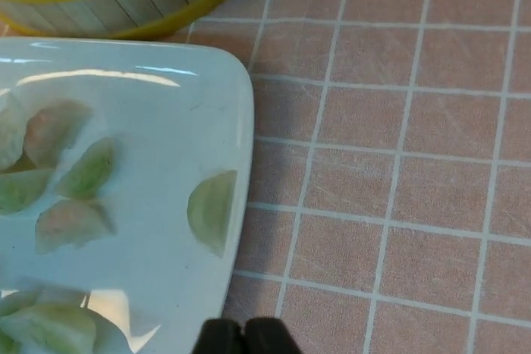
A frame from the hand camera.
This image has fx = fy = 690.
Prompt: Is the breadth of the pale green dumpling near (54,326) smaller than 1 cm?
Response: no

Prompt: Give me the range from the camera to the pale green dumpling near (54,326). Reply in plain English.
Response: The camera is 37.5 cm from the pale green dumpling near (54,326).

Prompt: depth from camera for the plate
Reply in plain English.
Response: I'd say 42.5 cm.

